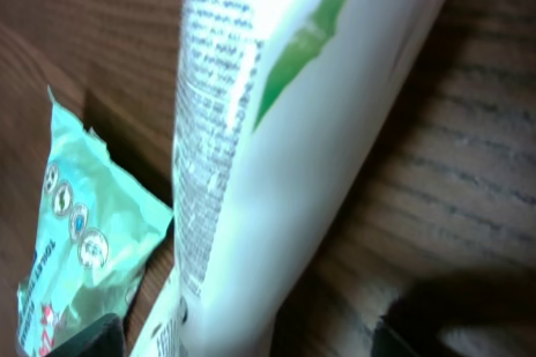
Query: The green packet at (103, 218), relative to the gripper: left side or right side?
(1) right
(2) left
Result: 2
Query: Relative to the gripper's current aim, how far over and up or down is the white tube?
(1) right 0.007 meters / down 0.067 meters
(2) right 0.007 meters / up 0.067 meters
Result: 2
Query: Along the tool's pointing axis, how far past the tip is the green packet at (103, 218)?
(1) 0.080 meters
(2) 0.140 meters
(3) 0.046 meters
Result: 3
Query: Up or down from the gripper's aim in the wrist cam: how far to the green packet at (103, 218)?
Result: up 0.009 meters
